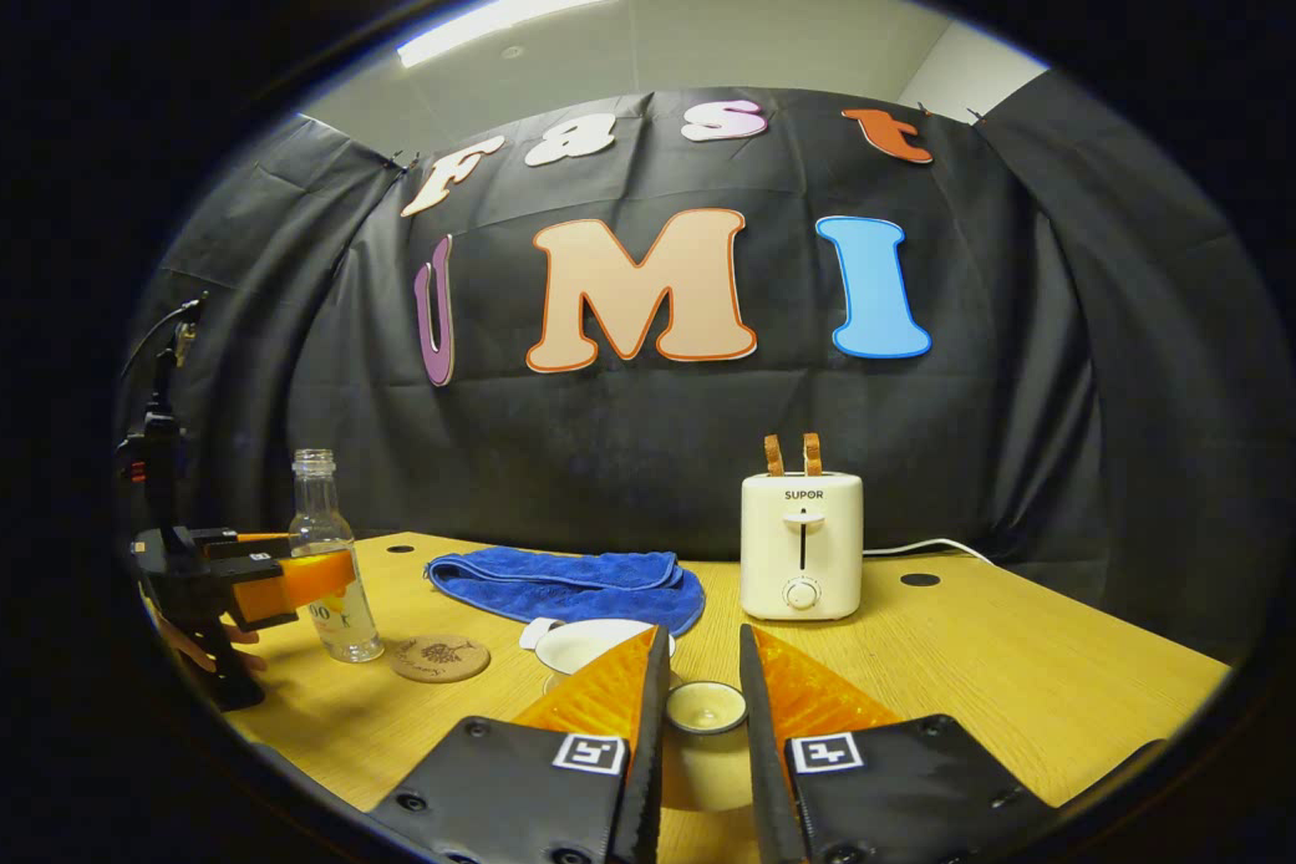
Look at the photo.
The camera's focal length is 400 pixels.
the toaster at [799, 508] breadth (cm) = 12.7
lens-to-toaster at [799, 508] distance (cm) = 38.1
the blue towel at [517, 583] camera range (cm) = 44.6
